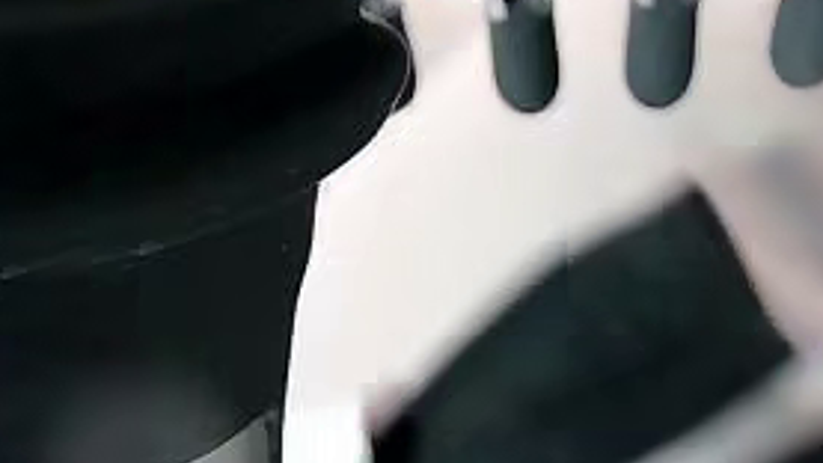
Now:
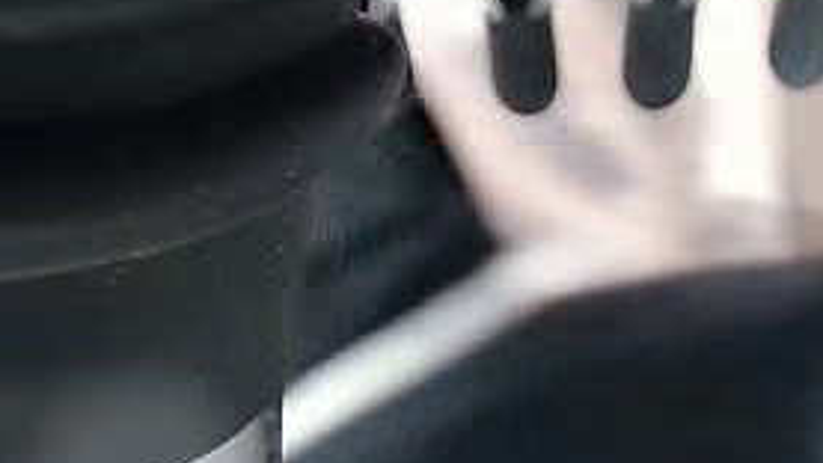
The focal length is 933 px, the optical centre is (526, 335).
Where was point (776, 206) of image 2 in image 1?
out of view
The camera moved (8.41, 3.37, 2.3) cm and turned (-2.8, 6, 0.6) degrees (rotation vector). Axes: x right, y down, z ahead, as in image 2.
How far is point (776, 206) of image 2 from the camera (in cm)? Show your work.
In image 1: out of view, so can't triangulate
Estimated depth ≈ 46.1 cm
